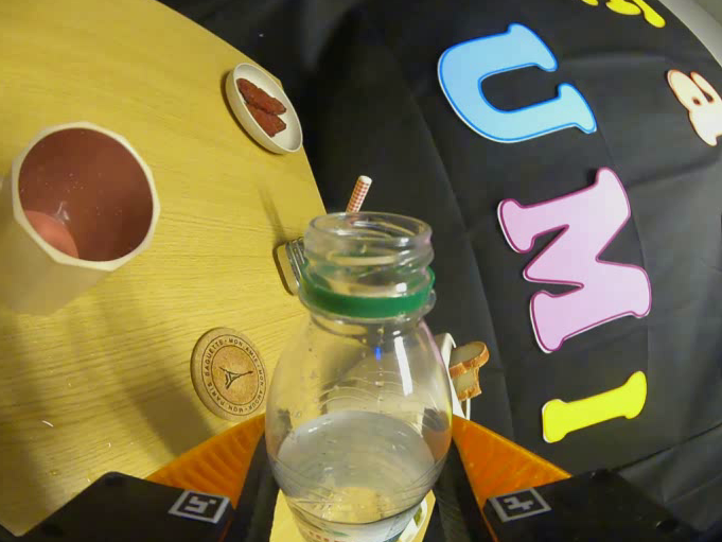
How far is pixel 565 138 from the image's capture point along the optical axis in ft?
1.811

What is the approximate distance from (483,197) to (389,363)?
0.600 m

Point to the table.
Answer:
(22,385)

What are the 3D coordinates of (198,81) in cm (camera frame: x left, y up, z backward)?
(26.7, 36.0, -44.7)

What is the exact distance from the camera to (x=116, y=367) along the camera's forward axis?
0.179 m

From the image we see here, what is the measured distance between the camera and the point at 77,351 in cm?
15.7

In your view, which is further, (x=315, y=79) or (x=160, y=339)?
(x=315, y=79)

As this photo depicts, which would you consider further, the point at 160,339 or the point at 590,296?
the point at 590,296

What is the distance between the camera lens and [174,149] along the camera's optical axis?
0.337 metres

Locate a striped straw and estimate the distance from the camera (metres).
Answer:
(358, 193), 0.357 metres

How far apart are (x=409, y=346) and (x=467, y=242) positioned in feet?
1.902

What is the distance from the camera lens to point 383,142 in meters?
0.655

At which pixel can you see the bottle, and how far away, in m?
(358, 385), 0.089 m

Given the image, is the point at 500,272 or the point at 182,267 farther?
the point at 500,272

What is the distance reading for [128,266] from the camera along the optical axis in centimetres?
22.7

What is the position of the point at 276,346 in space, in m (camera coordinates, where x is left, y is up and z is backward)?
(0.093, -0.095, -0.367)

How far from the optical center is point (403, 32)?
606 millimetres

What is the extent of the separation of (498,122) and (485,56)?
0.611ft

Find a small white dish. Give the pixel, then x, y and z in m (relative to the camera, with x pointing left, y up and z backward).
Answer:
(261, 108), at (0.179, 0.336, -0.546)

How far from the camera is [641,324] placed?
55.5 centimetres

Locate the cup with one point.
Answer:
(82, 212)

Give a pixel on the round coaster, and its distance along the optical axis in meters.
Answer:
(228,373), 0.274 meters

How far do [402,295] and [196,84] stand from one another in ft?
1.866
